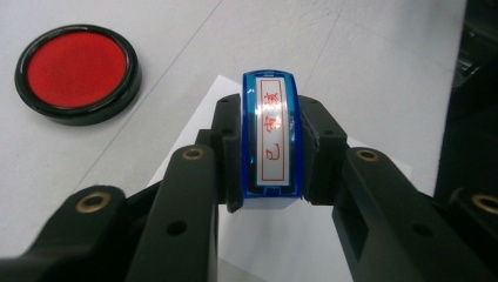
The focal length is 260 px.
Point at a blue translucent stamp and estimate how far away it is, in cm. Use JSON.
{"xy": [271, 140], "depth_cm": 9.7}
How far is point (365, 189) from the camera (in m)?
0.065
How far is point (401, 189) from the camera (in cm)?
6.4
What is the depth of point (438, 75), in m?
0.207
